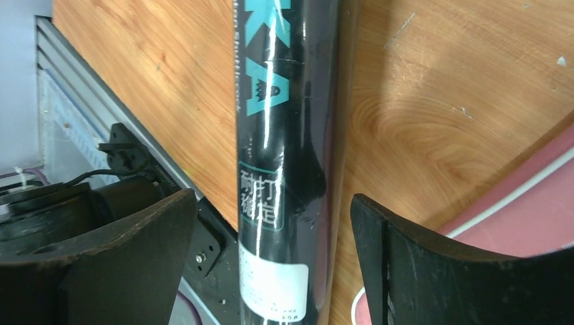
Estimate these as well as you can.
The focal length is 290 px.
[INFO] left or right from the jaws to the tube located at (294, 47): right
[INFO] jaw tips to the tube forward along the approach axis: 4 centimeters
